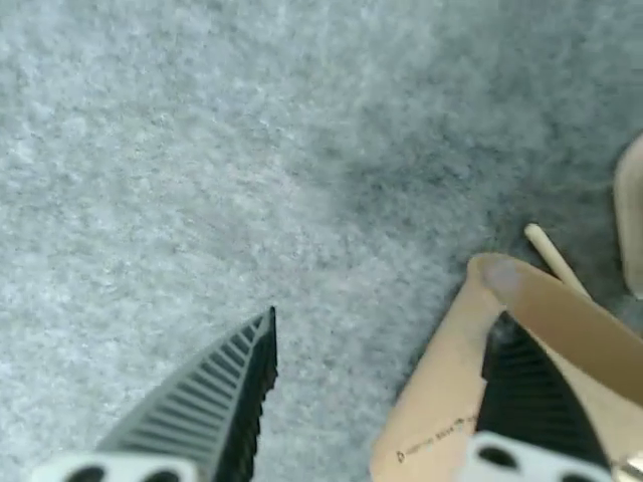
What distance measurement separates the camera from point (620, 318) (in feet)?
0.573

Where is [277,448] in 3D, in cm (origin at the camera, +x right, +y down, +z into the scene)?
(-1.5, 9.6, 20.6)

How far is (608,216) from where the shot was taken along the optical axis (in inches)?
6.44

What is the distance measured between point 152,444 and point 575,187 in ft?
0.507

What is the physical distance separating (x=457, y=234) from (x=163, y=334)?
0.119 meters

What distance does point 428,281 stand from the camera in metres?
0.172

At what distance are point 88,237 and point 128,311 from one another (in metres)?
0.032

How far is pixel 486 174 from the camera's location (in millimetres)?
159

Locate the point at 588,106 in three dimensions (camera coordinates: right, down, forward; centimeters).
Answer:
(9.2, -4.3, 15.2)

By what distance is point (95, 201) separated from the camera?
0.522 ft

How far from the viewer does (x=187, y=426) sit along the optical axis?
82mm

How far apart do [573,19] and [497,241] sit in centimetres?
7.5

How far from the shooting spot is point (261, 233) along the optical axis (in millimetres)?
165

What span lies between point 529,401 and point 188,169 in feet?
0.399

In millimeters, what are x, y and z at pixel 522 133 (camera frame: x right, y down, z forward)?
(72, -35, 155)

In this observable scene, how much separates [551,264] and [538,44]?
74mm

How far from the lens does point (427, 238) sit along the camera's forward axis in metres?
0.167

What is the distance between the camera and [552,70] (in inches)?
5.86
